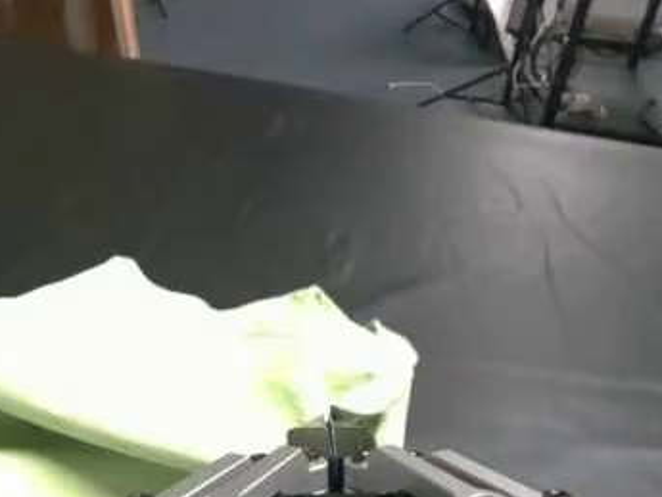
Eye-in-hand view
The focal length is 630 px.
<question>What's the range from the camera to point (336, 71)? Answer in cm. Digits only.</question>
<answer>279.2</answer>
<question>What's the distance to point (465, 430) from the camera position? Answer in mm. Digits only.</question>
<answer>286</answer>
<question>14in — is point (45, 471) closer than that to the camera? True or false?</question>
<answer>true</answer>
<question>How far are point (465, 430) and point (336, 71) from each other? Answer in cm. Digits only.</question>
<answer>264.4</answer>
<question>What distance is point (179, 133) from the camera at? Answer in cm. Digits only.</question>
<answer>49.5</answer>
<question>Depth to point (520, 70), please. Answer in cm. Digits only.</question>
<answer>220.2</answer>
